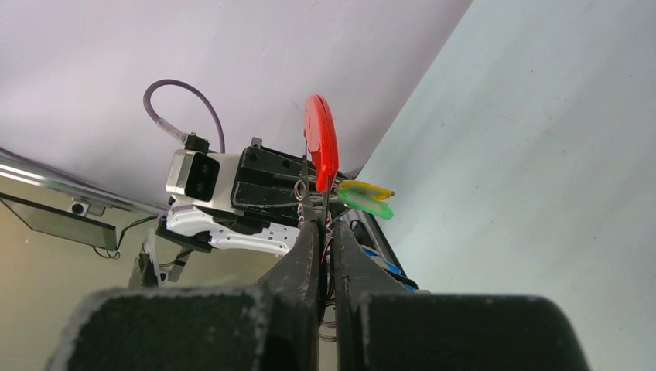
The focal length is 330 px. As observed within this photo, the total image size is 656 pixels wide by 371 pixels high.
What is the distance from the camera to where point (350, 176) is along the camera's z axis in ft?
3.098

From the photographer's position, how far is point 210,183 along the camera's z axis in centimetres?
32.1

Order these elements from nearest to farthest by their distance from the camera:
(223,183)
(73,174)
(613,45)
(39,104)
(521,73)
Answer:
1. (223,183)
2. (613,45)
3. (521,73)
4. (39,104)
5. (73,174)

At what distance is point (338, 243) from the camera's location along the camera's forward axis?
4.31 inches

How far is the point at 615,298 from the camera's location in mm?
325

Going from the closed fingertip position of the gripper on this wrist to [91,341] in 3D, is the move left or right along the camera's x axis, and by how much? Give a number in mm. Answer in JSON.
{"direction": "left", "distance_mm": 22}

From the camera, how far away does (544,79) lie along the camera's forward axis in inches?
19.05

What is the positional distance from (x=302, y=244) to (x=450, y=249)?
467 mm

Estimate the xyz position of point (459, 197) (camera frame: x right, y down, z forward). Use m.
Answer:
(0.211, 0.017, 0.546)

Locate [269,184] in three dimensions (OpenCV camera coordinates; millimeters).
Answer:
(-59, -3, 322)

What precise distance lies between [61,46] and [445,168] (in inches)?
30.86

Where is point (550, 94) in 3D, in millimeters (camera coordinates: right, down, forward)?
(311, -131, 467)

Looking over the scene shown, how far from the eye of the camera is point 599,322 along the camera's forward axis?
329 mm

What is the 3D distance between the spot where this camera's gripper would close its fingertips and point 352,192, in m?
0.131

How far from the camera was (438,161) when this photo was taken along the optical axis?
2.040 ft

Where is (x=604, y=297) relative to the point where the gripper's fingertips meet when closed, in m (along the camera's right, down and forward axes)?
(0.277, 0.095, 0.183)

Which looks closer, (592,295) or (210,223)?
(592,295)

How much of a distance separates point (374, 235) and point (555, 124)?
1.240 ft

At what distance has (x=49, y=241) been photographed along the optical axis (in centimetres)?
91.7

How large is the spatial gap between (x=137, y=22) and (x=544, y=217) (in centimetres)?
79.0

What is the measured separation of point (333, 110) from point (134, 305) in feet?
2.730

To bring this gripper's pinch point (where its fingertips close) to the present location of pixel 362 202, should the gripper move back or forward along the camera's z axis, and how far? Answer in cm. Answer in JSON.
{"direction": "forward", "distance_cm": 12.5}

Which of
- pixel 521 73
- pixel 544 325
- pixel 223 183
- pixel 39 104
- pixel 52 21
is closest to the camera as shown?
pixel 544 325

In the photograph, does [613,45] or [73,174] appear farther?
[73,174]

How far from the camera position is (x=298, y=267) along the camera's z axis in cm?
8.9

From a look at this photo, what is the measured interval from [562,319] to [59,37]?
0.885 m

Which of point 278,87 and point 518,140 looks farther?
point 278,87
